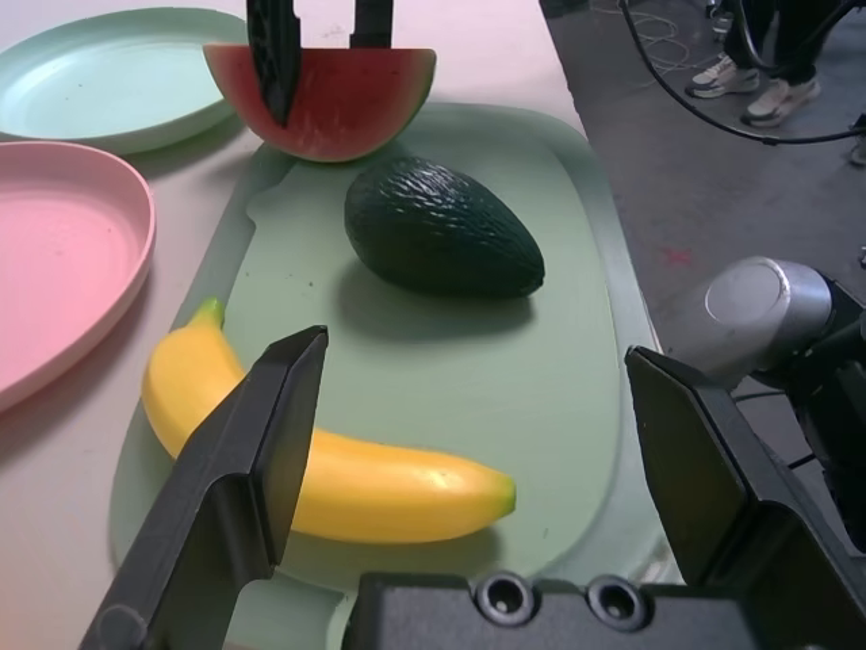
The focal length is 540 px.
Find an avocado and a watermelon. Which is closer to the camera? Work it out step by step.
Avocado: pixel (428, 229), depth ≈ 22.4 cm
Watermelon: pixel (359, 95), depth ≈ 30.2 cm
Comparison: 22.4 < 30.2
Closer: avocado
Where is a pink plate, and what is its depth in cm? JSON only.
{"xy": [76, 209], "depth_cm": 30.8}
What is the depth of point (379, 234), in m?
0.232
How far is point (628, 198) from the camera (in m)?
1.372
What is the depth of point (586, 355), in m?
0.241
